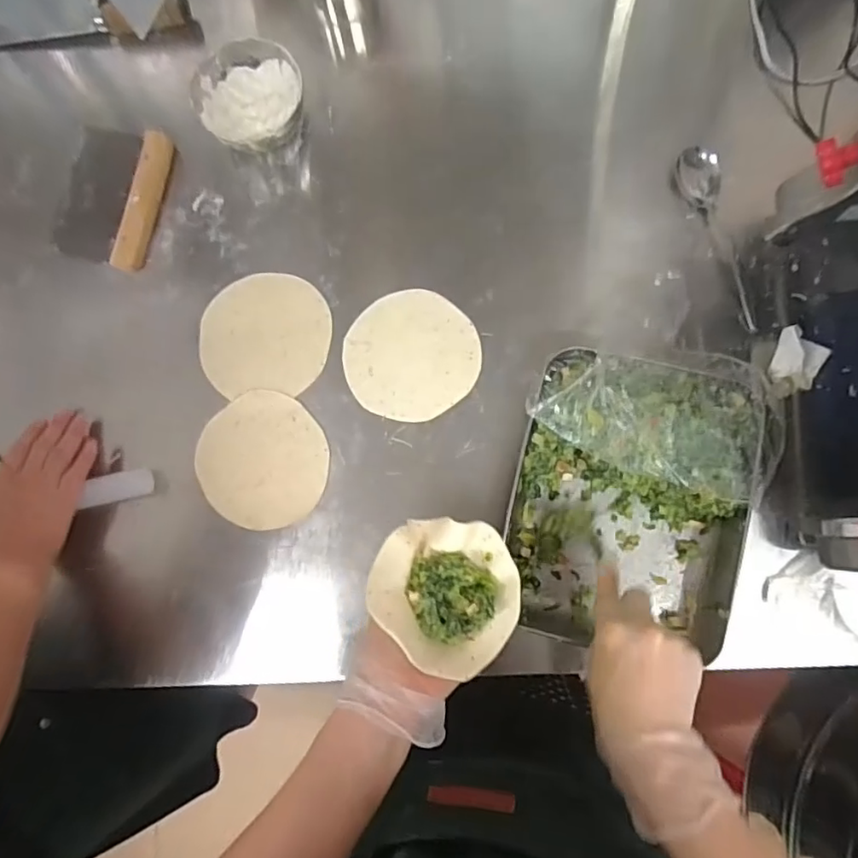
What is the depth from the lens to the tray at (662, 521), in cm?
51.3
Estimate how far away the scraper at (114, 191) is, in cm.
61.5
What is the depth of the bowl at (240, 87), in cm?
60.0
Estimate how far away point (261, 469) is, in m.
0.565
